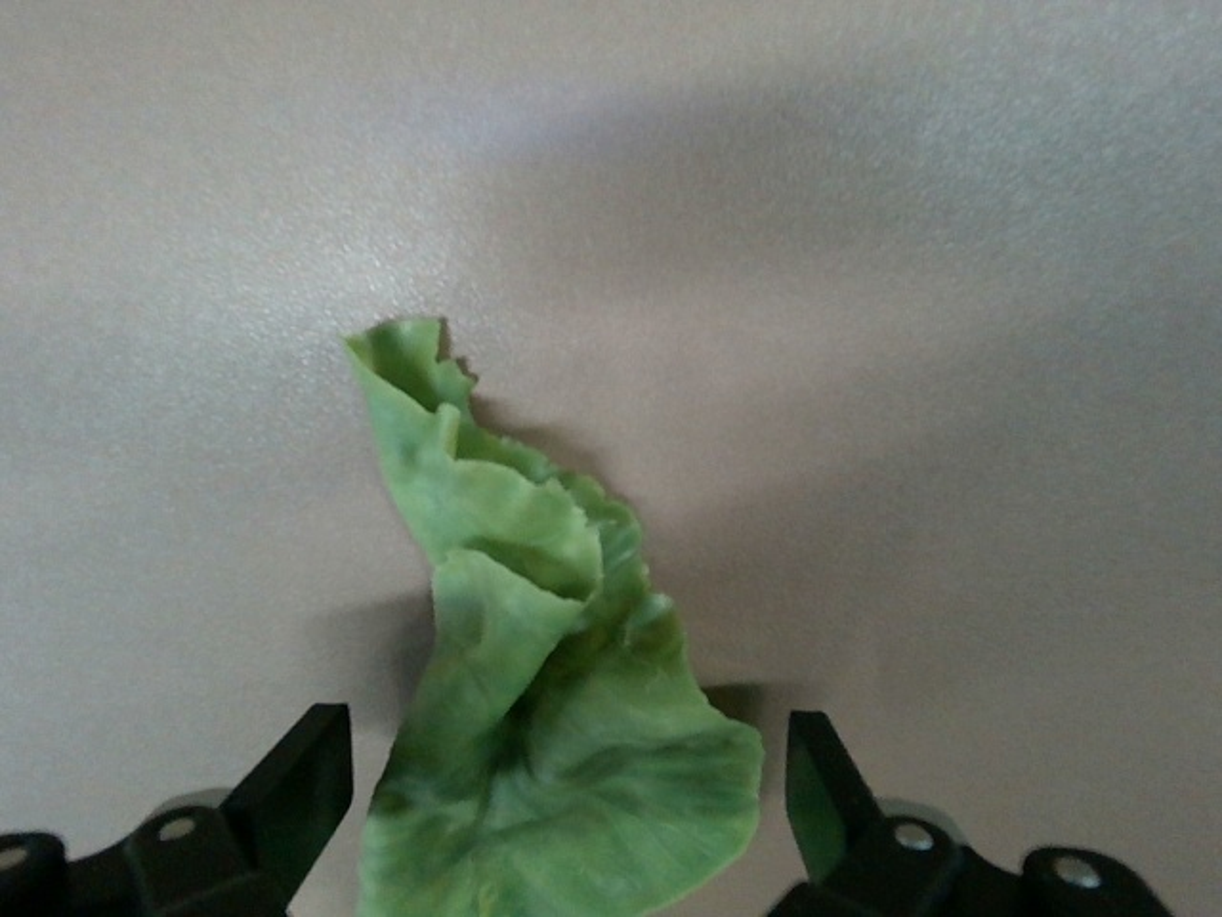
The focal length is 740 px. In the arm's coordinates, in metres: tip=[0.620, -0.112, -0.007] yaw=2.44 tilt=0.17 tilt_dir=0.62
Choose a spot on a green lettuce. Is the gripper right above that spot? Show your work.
Green lettuce: pixel (516, 629)
Spot straight below the gripper: (570, 746)
Gap right in the picture ≈ -0.006 m
Gap up in the picture ≈ 0.042 m
Picture right, in the arm's axes = (cos(yaw), sin(yaw)) = (cos(2.44), sin(2.44)) = (-0.764, 0.645)
Picture up, in the arm's axes = (-sin(yaw), cos(yaw)) = (-0.645, -0.764)
Move = gap right · picture right + gap up · picture up = -0.006 · (-0.764, 0.645) + 0.042 · (-0.645, -0.764) = (-0.023, -0.036) m
Target = tip + move = (0.620, -0.112) + (-0.023, -0.036) = (0.597, -0.148) m
Distance to move = √((-0.023)² + (-0.036)²) = 0.043 m
Lined up (within 0.02 m)? 0.043 ≥ 0.02, so no
